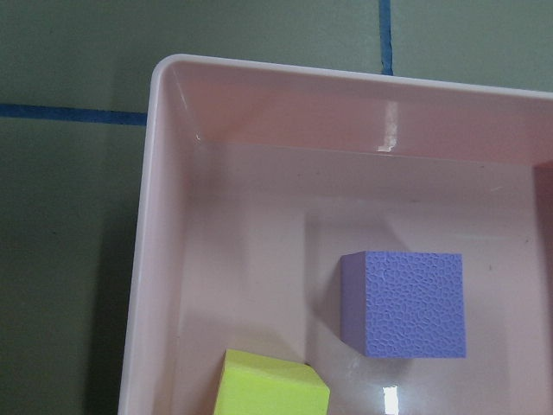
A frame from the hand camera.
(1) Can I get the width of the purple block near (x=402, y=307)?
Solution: 7.9 centimetres
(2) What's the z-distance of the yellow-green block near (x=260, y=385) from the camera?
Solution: 22.2 centimetres
